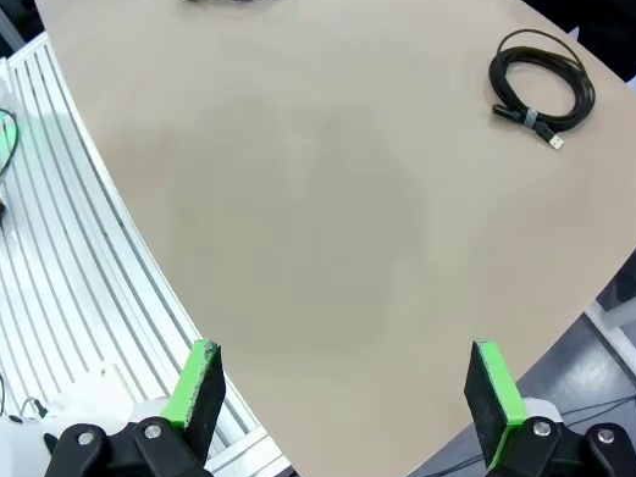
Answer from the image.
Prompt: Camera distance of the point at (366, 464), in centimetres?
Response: Around 34.3 cm.

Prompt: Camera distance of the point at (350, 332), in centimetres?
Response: Around 38.7 cm.

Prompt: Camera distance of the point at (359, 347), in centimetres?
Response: Around 38.2 cm.

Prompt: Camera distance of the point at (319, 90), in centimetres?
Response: Around 49.0 cm.

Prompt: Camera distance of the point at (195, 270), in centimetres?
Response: Around 42.2 cm.

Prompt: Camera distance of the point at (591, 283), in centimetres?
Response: Around 37.8 cm.

